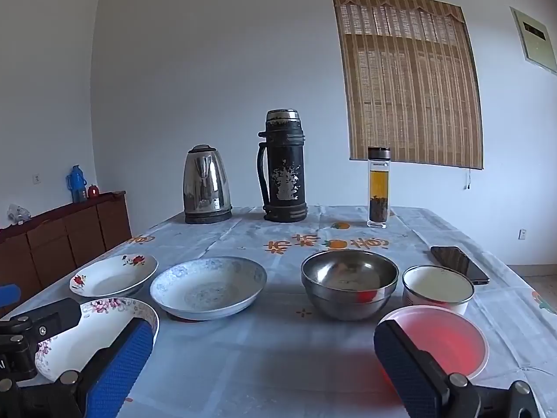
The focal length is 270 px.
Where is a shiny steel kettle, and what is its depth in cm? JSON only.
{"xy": [205, 183], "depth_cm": 81.1}
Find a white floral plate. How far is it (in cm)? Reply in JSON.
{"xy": [69, 349], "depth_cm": 25.8}
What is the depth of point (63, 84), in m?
1.812
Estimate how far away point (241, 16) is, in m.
1.619
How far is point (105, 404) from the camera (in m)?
0.065
